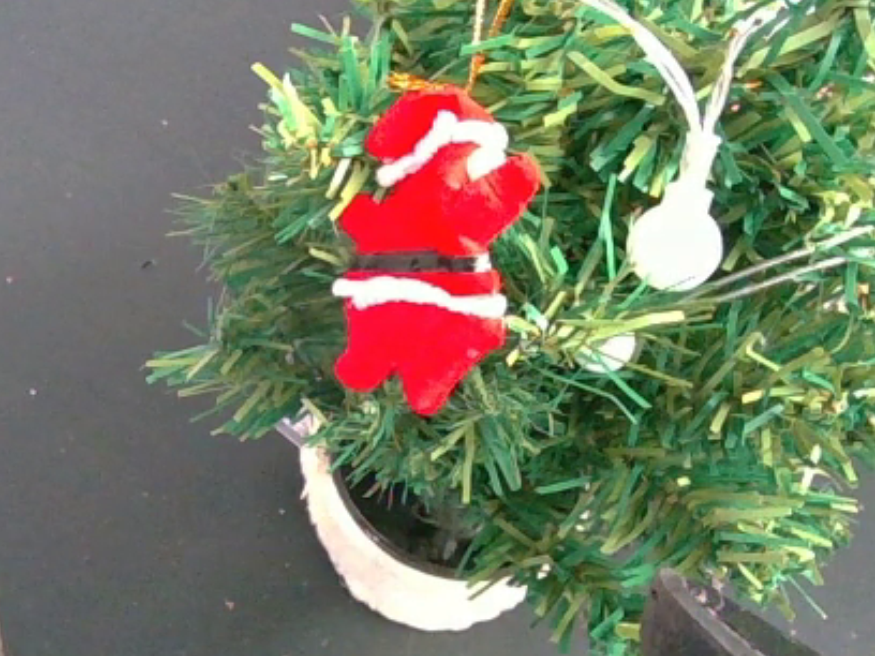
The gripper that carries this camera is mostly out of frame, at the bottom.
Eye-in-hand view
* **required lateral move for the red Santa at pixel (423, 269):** right
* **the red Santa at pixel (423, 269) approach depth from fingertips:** 6.6 centimeters
